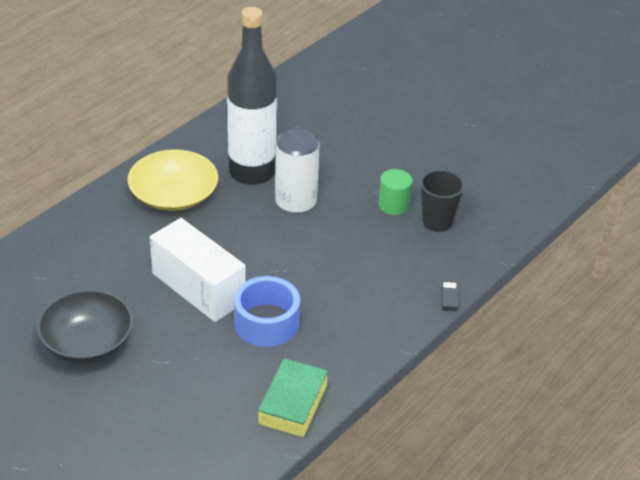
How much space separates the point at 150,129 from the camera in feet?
11.963

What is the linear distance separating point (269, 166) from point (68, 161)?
1.590 meters

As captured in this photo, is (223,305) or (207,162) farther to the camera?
(207,162)

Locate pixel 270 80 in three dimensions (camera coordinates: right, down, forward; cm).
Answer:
(-7.6, -24.3, 195.6)

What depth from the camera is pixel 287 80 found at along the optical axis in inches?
90.17

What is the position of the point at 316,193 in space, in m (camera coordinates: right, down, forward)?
(-0.006, -0.073, 2.025)

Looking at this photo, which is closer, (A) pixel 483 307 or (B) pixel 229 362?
(B) pixel 229 362

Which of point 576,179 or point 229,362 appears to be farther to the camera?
point 576,179

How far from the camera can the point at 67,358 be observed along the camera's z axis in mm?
1735

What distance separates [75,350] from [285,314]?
297mm

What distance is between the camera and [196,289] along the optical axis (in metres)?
1.835

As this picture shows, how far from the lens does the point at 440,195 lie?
201.5 cm

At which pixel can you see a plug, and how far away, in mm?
(449, 297), 1880 mm

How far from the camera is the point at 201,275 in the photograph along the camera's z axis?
5.923 feet

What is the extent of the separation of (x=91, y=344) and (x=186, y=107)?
6.582 feet

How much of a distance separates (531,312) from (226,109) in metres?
1.227

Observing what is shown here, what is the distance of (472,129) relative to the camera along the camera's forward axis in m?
2.202

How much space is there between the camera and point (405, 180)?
2.012m
